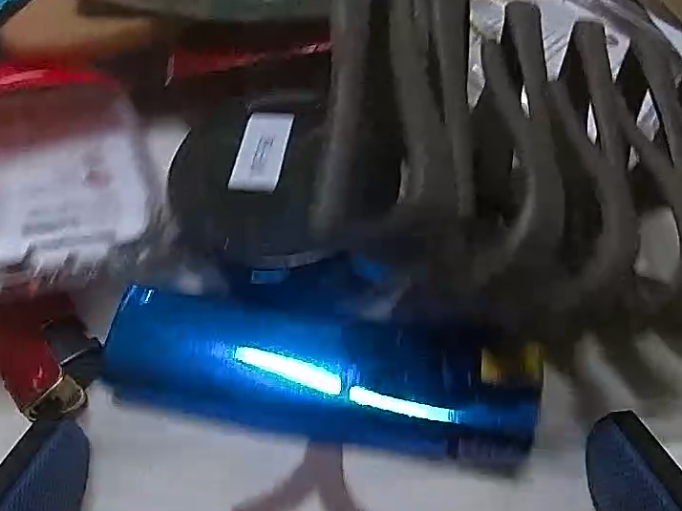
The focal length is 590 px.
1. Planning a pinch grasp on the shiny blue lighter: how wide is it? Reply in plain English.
To grasp the shiny blue lighter, the gripper must open about 2.2 cm.
